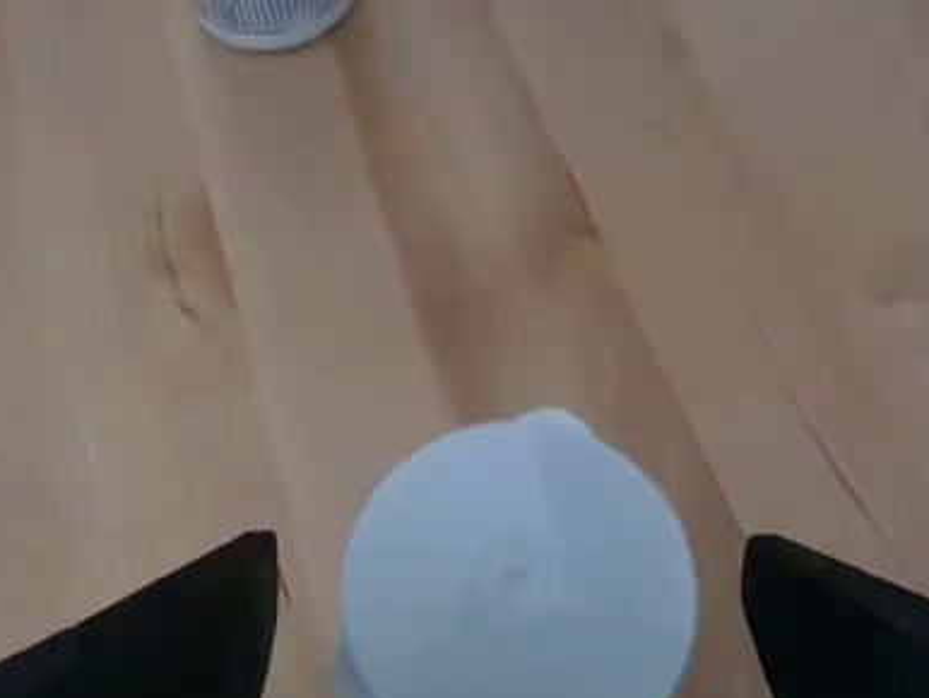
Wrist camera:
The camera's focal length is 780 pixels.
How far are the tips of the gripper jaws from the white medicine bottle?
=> I'd put it at 2.7 centimeters.
